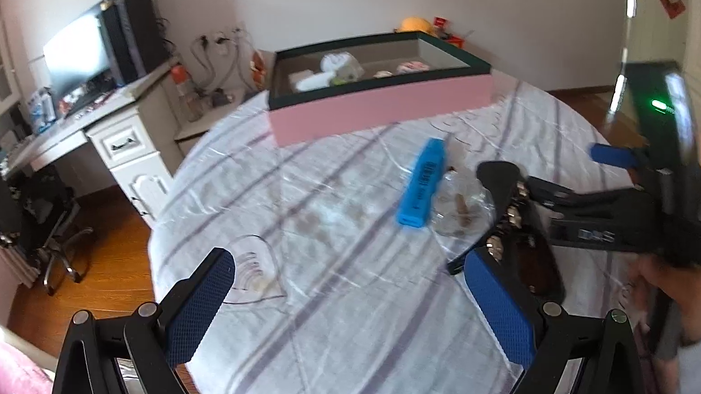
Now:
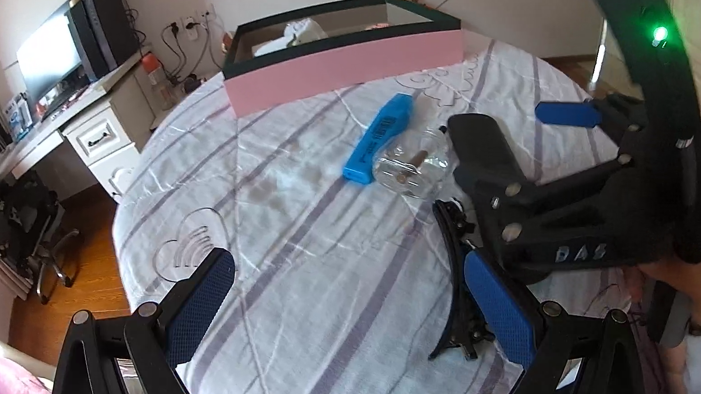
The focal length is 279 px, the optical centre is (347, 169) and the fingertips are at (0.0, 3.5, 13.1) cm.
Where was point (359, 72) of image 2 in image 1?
[396, 112]
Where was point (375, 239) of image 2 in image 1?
[412, 274]
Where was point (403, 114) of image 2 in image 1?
[440, 160]
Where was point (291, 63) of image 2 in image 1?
[333, 101]
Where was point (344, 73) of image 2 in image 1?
[381, 112]
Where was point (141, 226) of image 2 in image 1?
[185, 246]
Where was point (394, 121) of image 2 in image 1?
[434, 167]
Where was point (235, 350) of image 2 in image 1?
[282, 366]
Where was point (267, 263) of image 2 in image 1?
[315, 291]
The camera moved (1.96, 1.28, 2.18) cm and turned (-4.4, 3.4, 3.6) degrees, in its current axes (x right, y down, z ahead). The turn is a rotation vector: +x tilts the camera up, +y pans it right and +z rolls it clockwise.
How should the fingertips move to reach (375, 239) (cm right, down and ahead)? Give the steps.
Same point in image 1: (412, 274)
Lens distortion: too large to triangulate
Depth ≈ 15.2 cm
Right of the camera = (x - centre x) × depth / focal length = (375 - 347) × 15.2 / 279 = 1.5 cm
Down from the camera = (y - centre y) × depth / focal length = (239 - 169) × 15.2 / 279 = 3.8 cm
From the fingertips = (right, down, depth) - fingertips = (1.5, 3.8, 15.2) - (0.0, 3.5, 13.1) = (1.5, 0.3, 2.1) cm
Is that point where the fingertips would close? no
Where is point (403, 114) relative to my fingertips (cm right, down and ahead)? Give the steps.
Same point in image 1: (440, 160)
Lens distortion: small
Corrected for the turn = (440, 160) rotated by (4.4, -3.4, -3.6) degrees = (421, 134)
Disparity in y = 134 - 114 = 20 px
Pixels from centre = 134 - 169 = -35 px
Depth = (focal length × move down - pixels from centre × move ahead) / disparity = (279 × 1.28 - (-35) × 2.18) / 20 = (357.12 - (-76.3)) / 20 = 433.42 / 20 = 21.7 cm
Right of the camera ≈ 4.5 cm
Down from the camera ≈ -4.4 cm
From the fingertips = (right, down, depth) - fingertips = (4.5, -4.4, 21.7) - (0.0, 3.5, 13.1) = (4.5, -7.9, 8.6) cm
Is that point where the fingertips would close? no
